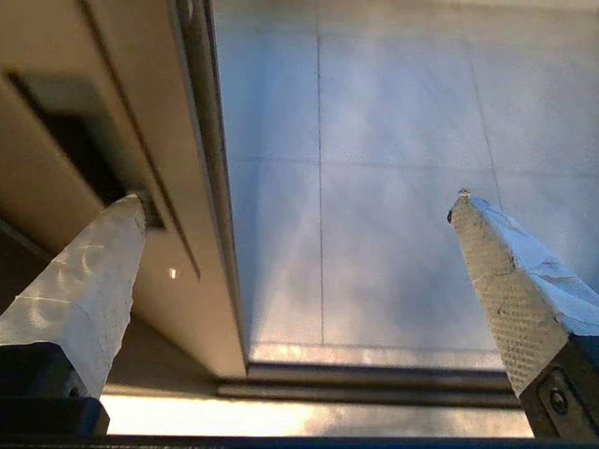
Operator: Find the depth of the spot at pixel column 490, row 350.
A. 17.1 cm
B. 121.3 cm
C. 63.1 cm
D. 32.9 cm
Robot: B.
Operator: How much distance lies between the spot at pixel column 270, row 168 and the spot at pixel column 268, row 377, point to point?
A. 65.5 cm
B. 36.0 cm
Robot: A.
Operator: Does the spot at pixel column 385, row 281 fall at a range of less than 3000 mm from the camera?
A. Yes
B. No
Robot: A.
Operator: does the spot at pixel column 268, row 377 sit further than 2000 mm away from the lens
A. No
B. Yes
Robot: A.
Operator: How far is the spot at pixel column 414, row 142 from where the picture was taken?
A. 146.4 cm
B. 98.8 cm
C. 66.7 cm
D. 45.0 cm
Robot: A.
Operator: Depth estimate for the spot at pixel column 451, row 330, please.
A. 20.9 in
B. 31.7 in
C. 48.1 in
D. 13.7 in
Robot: C.
